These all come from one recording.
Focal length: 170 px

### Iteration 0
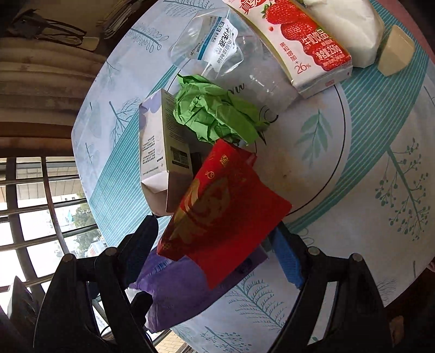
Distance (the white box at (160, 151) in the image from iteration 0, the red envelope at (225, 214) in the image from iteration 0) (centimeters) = 7.1
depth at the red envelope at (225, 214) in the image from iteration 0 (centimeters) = 11.1

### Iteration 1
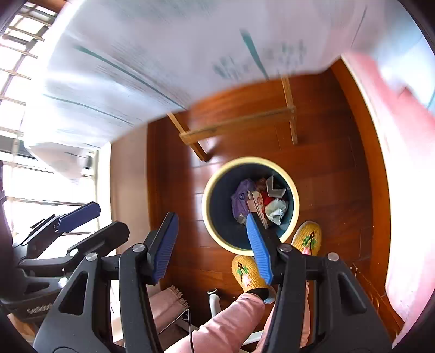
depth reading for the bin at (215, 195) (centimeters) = 46.9
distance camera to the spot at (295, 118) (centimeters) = 47.6
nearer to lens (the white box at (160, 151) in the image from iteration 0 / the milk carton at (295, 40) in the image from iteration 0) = milk carton

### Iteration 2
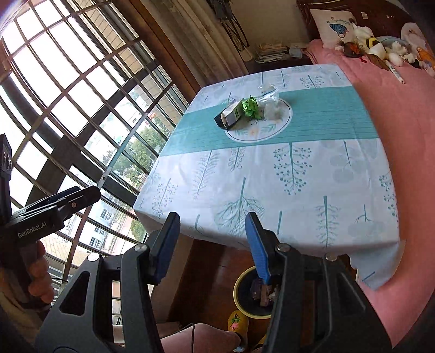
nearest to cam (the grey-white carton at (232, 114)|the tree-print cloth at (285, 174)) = tree-print cloth
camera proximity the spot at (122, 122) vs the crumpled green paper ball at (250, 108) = crumpled green paper ball at (250, 108)

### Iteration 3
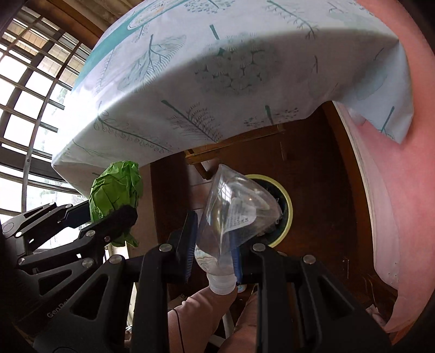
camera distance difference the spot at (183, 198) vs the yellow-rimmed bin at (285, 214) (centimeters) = 39.3
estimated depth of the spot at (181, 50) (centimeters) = 13.8
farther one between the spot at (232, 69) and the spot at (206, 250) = spot at (232, 69)
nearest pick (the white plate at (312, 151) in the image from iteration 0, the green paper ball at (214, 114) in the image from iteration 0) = green paper ball
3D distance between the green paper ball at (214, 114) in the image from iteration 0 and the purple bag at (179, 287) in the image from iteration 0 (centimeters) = 13.8
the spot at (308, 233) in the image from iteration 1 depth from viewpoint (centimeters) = 46.4
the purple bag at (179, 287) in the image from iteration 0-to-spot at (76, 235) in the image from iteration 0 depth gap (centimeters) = 30.3
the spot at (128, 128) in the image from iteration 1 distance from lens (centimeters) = 23.5
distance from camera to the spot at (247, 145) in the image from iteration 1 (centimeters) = 67.7
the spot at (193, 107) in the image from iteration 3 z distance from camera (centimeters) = 19.0
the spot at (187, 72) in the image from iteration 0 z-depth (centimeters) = 17.2
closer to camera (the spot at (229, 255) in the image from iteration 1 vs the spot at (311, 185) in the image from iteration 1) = spot at (311, 185) in the image from iteration 1
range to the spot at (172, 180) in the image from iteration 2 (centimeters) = 47.7
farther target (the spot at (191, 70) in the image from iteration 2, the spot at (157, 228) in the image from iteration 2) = spot at (191, 70) in the image from iteration 2
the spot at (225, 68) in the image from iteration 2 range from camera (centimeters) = 108.3
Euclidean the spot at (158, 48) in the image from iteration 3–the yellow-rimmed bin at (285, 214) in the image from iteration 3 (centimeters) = 52.9
